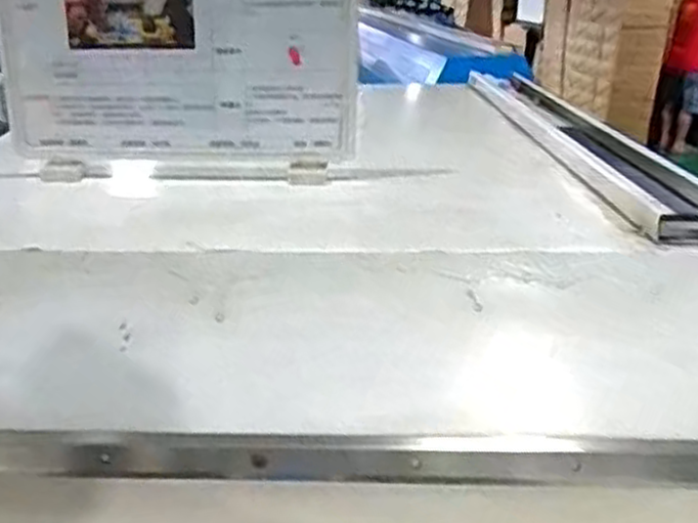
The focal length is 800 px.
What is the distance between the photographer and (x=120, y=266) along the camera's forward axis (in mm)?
523

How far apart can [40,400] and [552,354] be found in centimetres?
33.7

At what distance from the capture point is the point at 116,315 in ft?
1.698

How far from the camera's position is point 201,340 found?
1.715 ft

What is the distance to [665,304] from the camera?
52.8 cm

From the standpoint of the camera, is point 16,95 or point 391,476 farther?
point 16,95

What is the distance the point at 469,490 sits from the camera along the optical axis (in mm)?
529

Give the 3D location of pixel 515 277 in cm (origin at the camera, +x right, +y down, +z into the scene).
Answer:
(10.7, 1.1, 53.1)

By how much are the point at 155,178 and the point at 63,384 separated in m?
0.229

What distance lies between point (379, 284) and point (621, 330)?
0.156m

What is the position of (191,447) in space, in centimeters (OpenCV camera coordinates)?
(-10.2, 12.1, 51.4)

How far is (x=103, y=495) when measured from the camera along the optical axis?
51.9 centimetres

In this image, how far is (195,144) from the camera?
68.0 centimetres

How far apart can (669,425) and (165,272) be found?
13.23 inches

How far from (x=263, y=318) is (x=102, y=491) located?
0.155 m

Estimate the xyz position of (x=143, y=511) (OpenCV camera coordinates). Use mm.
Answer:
(-136, 166, 525)

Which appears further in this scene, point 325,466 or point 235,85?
point 235,85

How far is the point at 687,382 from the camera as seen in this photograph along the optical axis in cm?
52.1

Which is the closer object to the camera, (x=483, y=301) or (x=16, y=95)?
(x=483, y=301)

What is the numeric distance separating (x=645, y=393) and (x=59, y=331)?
1.243 feet

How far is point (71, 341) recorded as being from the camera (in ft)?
1.698
